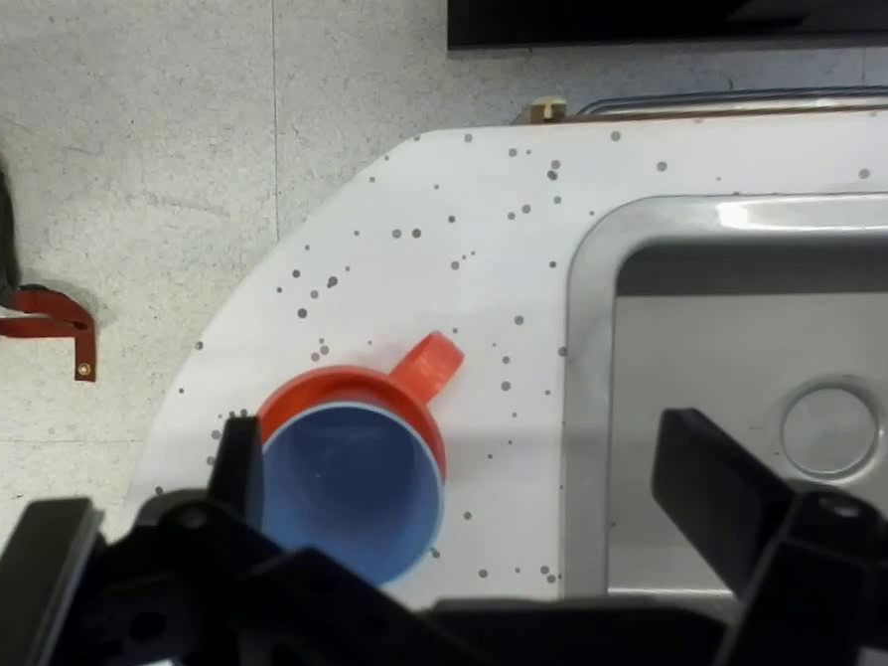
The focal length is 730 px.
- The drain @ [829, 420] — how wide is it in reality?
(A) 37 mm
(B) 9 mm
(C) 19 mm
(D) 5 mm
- A
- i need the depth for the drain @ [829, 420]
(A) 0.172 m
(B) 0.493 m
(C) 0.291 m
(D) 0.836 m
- C
